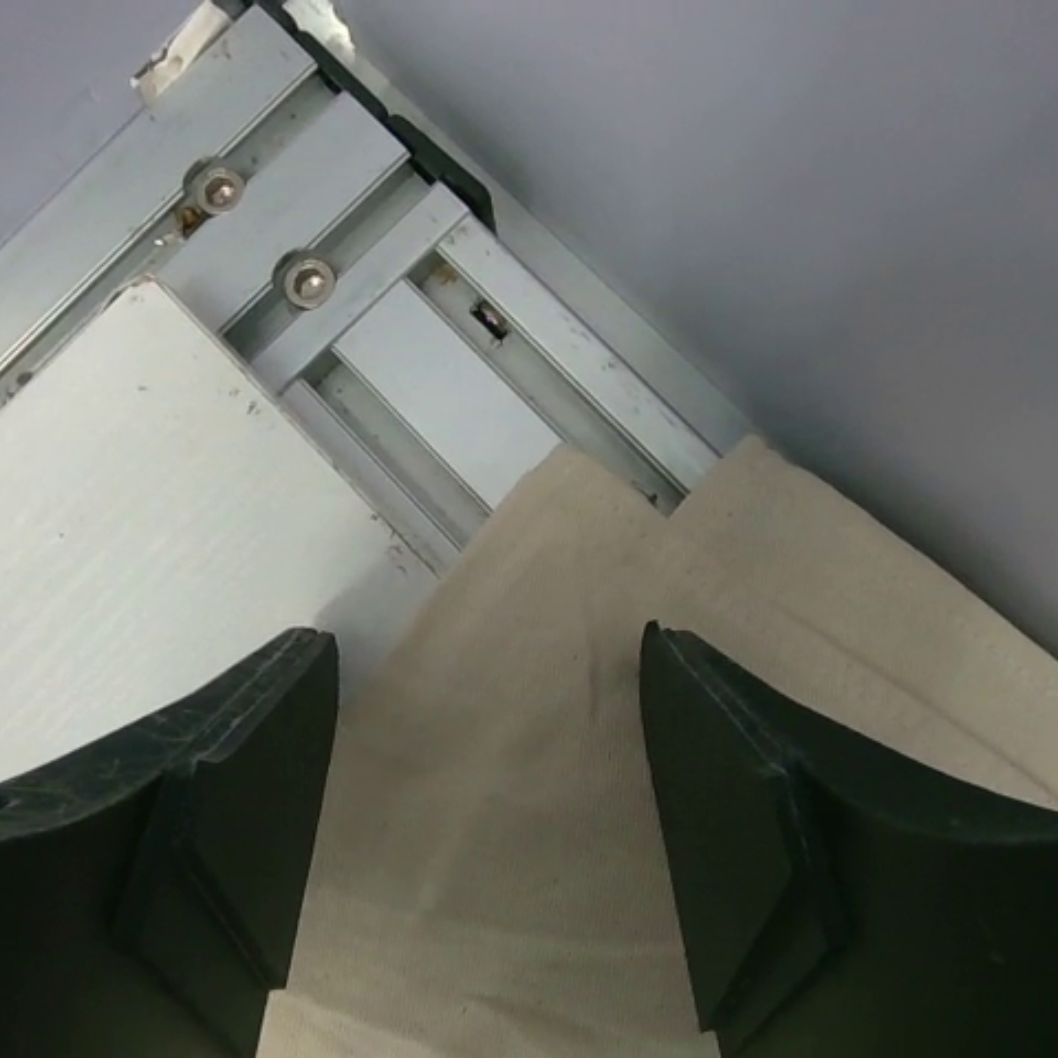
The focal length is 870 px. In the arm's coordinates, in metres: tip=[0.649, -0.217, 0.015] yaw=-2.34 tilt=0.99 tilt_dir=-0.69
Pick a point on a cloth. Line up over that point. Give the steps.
Cloth: at (490, 909)
Going straight down, the gripper lands at: (474, 635)
Error right in the picture ≈ 0.003 m
Error up in the picture ≈ -0.046 m
Picture right, in the arm's axes = (cos(yaw), sin(yaw)) = (cos(-2.34), sin(-2.34)) = (-0.696, -0.718)
Picture up, in the arm's axes = (-sin(yaw), cos(yaw)) = (0.718, -0.696)
Move = error right · picture right + error up · picture up = 0.003 · (-0.696, -0.718) + (-0.046) · (0.718, -0.696) = (-0.035, 0.030) m
Target = tip + move = (0.649, -0.217) + (-0.035, 0.030) = (0.614, -0.187) m
Length of the move = √((-0.035)² + 0.030²) = 0.046 m
Already lined up (within 0.02 m)? 0.046 ≥ 0.02, so no
